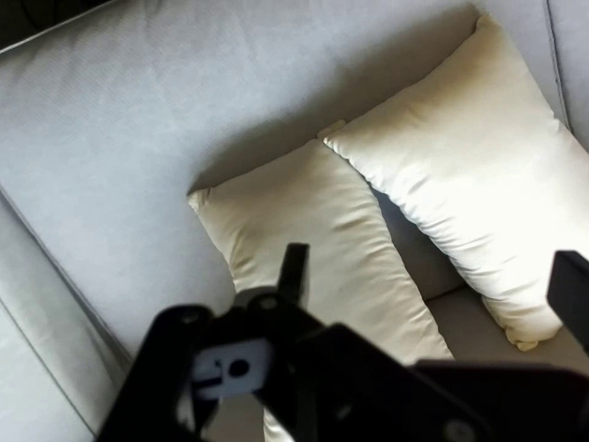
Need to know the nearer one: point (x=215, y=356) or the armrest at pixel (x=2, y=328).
Point (x=215, y=356), I think.
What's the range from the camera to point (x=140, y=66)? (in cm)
Close to 66.8 cm.
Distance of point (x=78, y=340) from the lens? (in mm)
That's 765 mm.
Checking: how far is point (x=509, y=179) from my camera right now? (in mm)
Somewhere near 557 mm.
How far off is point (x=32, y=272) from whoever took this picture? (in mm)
737 mm, roughly.
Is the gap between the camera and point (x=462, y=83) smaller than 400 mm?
No
